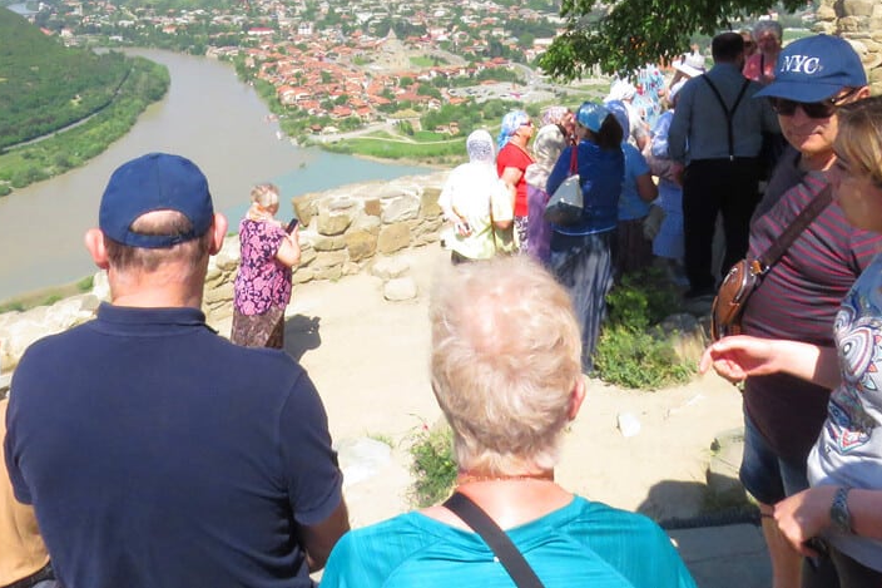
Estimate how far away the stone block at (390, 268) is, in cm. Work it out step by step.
Edge pixels: (370, 271), (410, 264)
Physical size ≈ 37.1 cm
Size in the image = √((410 − 370)² + (271 − 264)²) = 41 px
Focal length ≈ 770 px
Depth = focal length × physical size ÷ size in the image = 770 × 37.1 ÷ 41 = 696.8 cm
